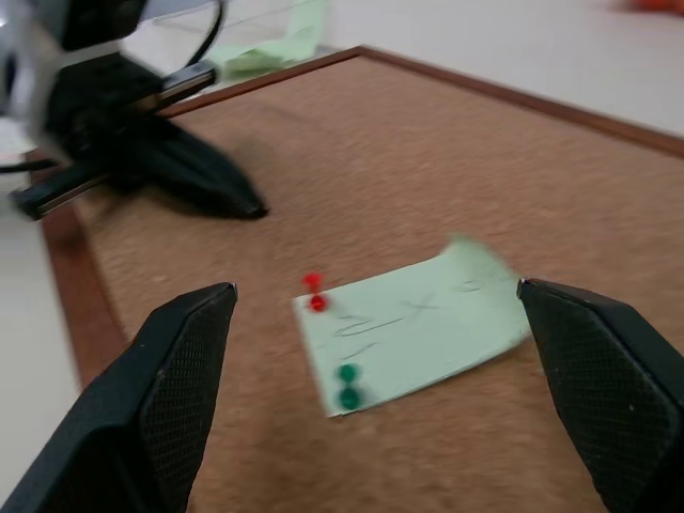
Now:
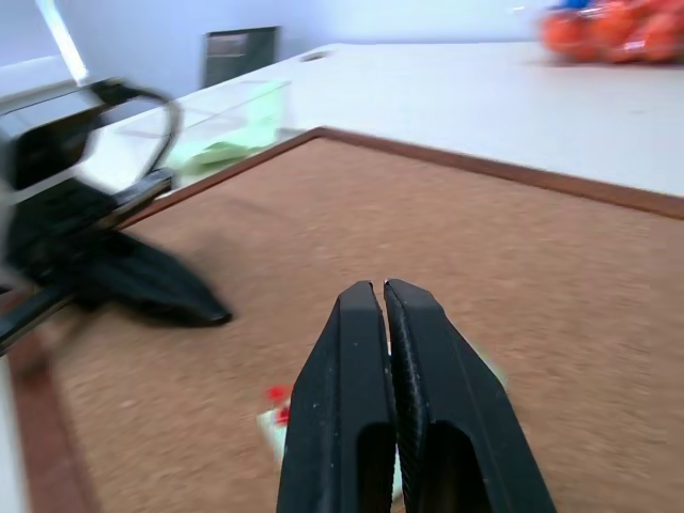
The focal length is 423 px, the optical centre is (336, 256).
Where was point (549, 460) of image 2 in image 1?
hidden
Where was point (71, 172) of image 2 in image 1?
[117, 46]
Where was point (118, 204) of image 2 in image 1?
[162, 88]
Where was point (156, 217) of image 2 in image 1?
[192, 114]
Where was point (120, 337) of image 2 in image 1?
[153, 220]
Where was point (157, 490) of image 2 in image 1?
hidden
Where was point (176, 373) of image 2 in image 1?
[209, 257]
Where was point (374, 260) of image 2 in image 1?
[411, 177]
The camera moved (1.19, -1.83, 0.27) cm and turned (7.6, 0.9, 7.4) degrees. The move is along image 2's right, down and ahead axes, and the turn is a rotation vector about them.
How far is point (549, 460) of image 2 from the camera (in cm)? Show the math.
Match in image 1: hidden, so can't triangulate
Depth by eye ~ 12.3 cm
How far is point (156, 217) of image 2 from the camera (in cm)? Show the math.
Match in image 1: (192, 114)
Lens distortion: small
Corrected for the turn = (192, 114) rotated by (-7.6, -0.9, -7.4) degrees = (176, 193)
Disparity in y = 193 - 217 = -24 px
Pixels from centre = 193 - 256 = -63 px
Depth = (focal length * move down - pixels from centre * move ahead) / disparity = (423 * (-1.83) - (-63) * 0.27) / (-24) = (-774.09 - (-17.01)) / (-24) = -757.08 / (-24) = 31.5 cm
